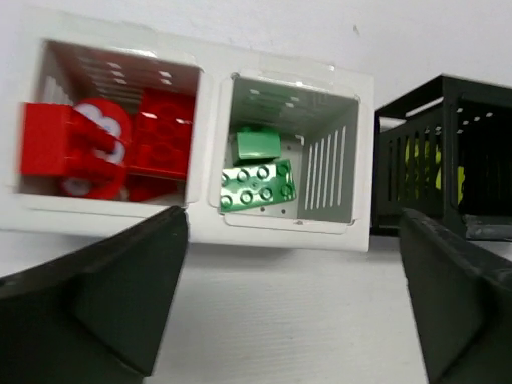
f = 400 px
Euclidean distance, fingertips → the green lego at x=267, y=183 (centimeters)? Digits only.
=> 15.2
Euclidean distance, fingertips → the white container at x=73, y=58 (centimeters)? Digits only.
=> 14.9
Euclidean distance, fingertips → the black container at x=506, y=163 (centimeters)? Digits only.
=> 23.2
